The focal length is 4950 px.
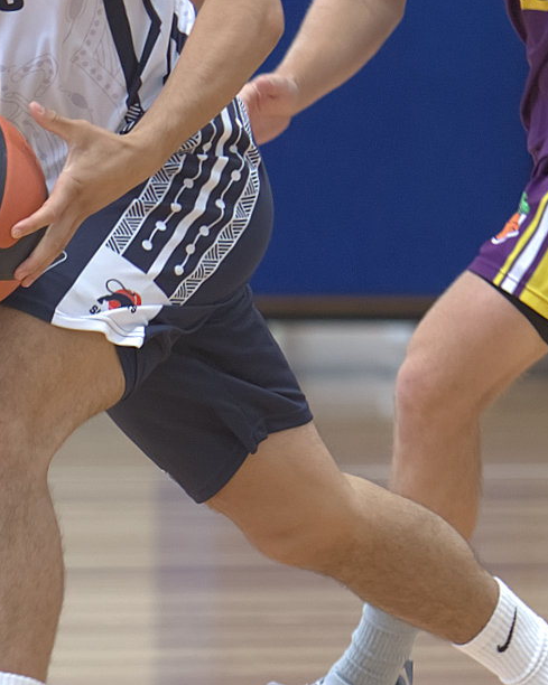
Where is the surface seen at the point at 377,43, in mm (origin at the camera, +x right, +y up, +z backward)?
(144, 418, -6896)

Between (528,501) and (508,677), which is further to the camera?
(528,501)

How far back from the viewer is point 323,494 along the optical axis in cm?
600

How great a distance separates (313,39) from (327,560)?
1.01m

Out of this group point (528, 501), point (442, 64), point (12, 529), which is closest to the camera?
point (12, 529)

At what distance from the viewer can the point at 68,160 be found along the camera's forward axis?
5461mm

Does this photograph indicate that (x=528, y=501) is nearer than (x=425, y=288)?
Yes

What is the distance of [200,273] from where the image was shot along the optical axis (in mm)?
5773

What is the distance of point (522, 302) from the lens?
6372mm

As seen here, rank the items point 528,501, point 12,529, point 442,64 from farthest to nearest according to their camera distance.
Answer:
point 442,64
point 528,501
point 12,529

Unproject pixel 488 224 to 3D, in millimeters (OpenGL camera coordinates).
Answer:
(659, 364, -15255)

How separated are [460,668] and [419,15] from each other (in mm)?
6912

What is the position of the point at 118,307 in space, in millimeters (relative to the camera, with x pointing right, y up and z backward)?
(-176, 40, -5604)

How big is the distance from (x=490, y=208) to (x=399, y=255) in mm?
317

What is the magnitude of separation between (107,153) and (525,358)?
1.06m

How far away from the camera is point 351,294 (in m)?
15.3

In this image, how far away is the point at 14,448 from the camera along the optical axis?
536 centimetres

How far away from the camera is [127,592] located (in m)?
9.72

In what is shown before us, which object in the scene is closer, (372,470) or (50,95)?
(50,95)

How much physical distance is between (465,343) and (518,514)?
201 inches

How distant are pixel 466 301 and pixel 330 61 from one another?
526mm

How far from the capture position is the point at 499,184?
1529 cm

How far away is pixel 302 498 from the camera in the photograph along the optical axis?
6003mm
